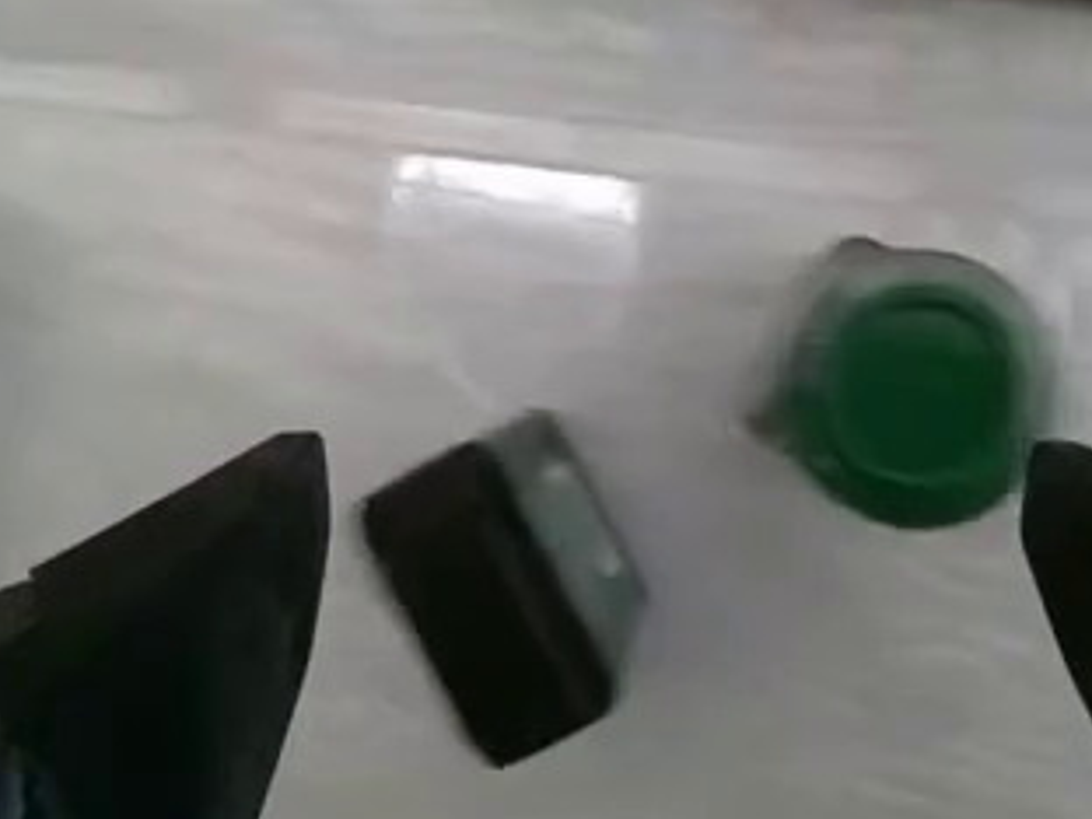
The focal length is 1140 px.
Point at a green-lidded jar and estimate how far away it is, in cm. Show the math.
Location: (904, 386)
Edge pixels: (857, 508), (963, 260)
Apparent size = sqrt((963 - 857)**2 + (508 - 260)**2) = 270 px
Actual size ~ 4.4 cm
Distance from the camera = focal length * actual size / apparent size = 1140 * 4.4 / 270 = 18.6 cm
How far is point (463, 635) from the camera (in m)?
0.217
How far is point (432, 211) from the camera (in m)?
0.307
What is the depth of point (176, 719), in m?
0.076
